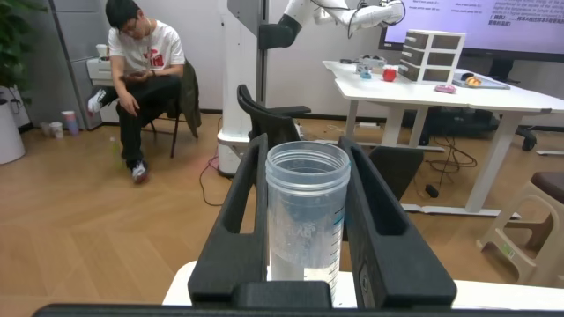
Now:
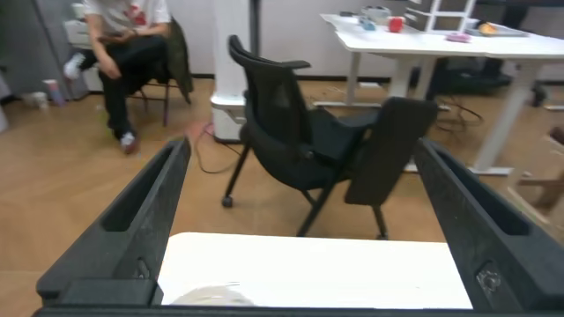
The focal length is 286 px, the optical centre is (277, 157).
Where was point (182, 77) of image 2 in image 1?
[191, 113]
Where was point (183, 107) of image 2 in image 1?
[190, 141]
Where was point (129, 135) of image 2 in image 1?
[140, 166]
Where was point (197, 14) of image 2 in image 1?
[209, 56]
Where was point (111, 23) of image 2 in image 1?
[132, 63]
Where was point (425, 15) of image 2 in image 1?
[416, 67]
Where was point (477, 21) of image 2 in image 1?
[465, 72]
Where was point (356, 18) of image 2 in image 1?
[355, 66]
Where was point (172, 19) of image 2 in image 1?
[186, 61]
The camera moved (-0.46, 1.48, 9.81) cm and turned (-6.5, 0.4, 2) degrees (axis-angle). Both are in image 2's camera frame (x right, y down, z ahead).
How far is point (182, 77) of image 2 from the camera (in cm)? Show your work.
In image 1: (191, 113)
Lens distortion: small
Without the rotation = (191, 113) rotated by (6.5, -0.4, -2) degrees = (185, 82)
Shift in y = 82 - 77 = 5 px, too small to triangulate
Estimated depth ≈ 215.9 cm
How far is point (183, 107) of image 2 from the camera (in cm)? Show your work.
In image 1: (190, 141)
Lens distortion: small
Without the rotation = (190, 141) rotated by (6.5, -0.4, -2) degrees = (186, 111)
Shift in y = 111 - 107 = 4 px, too small to triangulate
Estimated depth ≈ 238.9 cm
